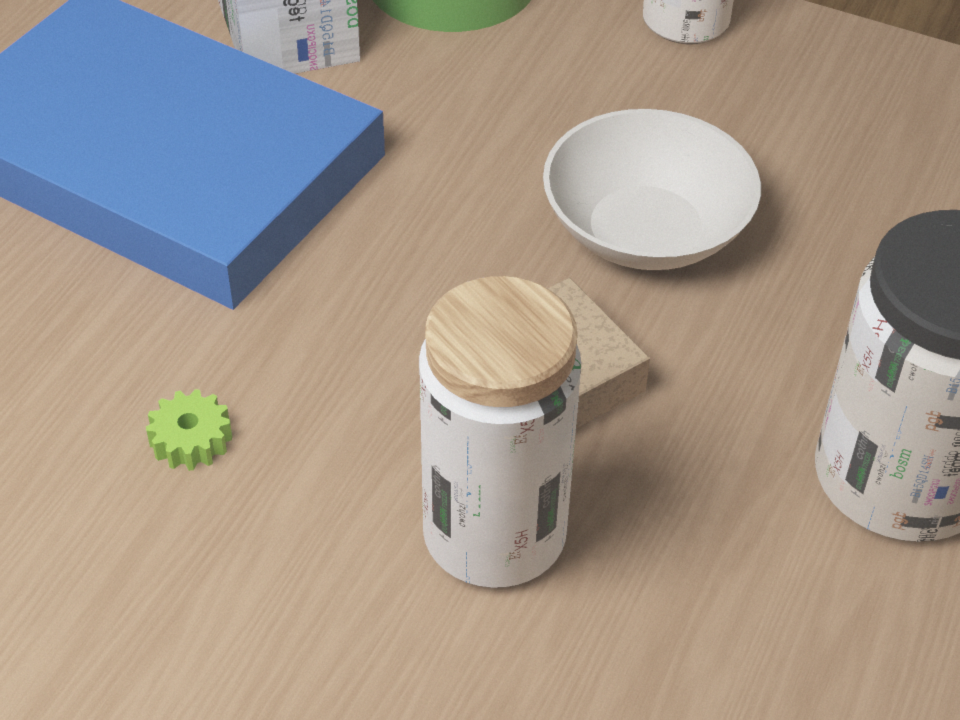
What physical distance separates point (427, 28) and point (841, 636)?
0.463m

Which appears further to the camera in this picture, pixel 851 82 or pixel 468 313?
pixel 851 82

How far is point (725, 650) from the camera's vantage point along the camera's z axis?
28.50 inches

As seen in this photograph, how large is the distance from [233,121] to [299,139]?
0.128 feet

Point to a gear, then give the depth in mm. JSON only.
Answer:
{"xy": [189, 429], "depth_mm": 785}

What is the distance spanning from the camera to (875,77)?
3.222 ft

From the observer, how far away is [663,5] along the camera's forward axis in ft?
3.222

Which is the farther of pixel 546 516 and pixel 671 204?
pixel 671 204

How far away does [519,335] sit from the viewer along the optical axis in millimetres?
655

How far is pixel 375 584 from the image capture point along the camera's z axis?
2.441 feet

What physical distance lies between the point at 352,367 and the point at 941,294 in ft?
0.966

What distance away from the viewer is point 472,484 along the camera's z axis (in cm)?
68.3

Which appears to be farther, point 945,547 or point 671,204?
point 671,204

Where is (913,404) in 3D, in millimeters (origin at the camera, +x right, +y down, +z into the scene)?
(179, 18, 692)

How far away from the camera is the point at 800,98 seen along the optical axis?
0.969 meters

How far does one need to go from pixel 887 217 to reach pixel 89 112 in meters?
0.435

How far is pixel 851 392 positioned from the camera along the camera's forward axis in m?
0.721

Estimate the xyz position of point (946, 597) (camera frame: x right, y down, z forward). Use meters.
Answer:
(0.208, 0.106, 0.743)
